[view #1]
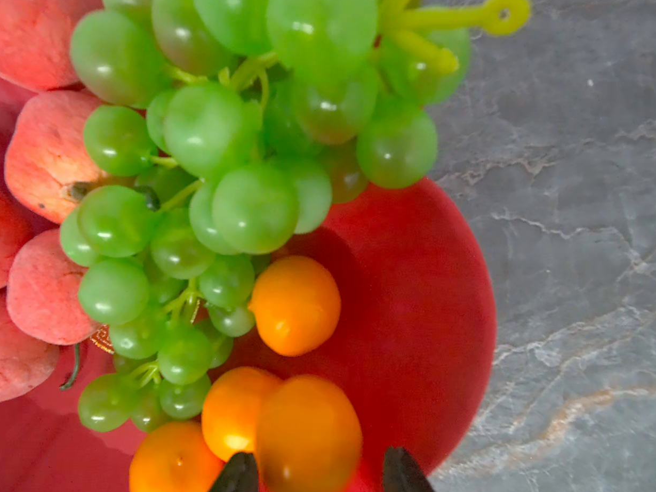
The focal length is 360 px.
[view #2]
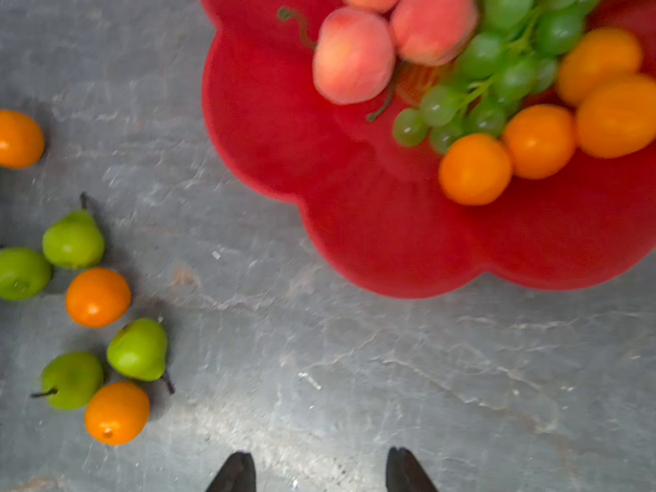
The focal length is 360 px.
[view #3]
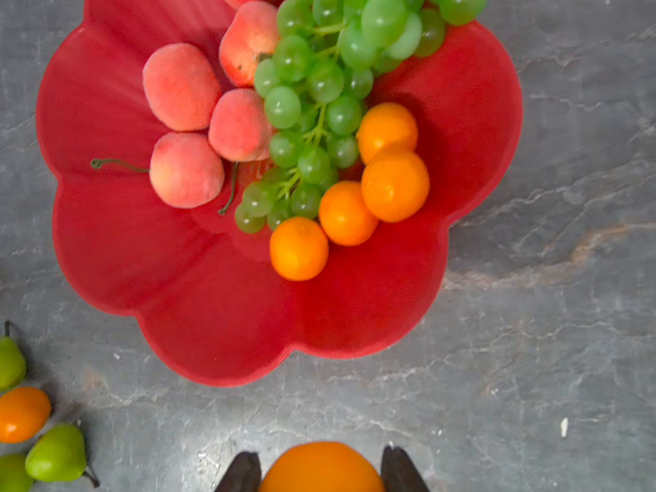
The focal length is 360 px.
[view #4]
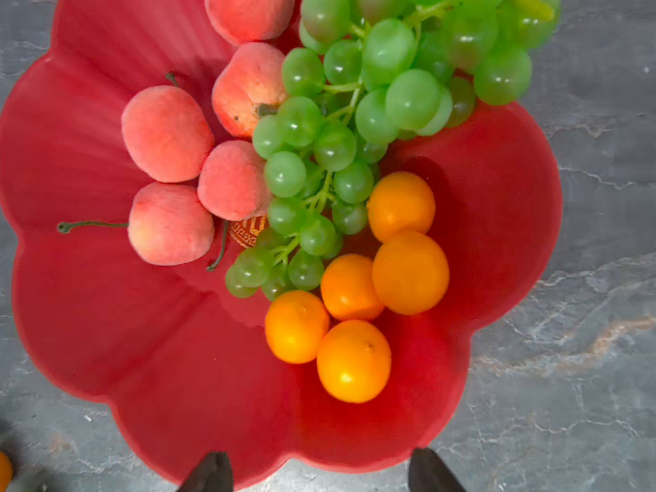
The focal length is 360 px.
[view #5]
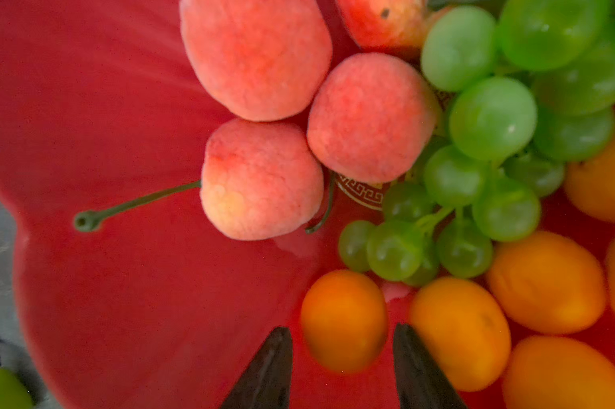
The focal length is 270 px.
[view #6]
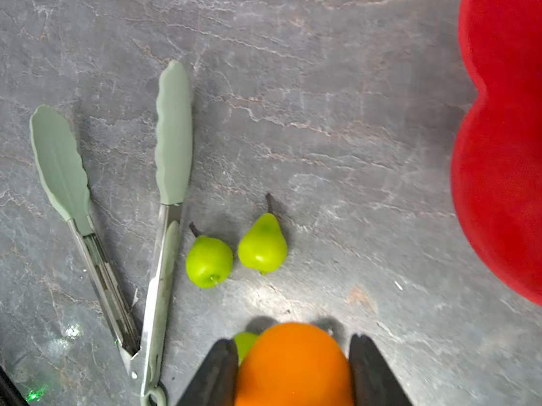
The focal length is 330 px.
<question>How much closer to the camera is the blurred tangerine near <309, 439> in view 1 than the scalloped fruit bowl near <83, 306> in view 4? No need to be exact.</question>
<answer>93mm</answer>
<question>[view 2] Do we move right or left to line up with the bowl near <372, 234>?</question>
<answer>Right</answer>
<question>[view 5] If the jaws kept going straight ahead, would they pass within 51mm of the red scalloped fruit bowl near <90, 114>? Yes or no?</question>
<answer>No</answer>
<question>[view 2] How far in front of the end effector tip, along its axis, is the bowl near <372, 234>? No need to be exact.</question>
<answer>About 101mm</answer>
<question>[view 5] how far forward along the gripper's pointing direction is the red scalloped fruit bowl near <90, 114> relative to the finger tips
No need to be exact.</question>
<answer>About 29mm</answer>
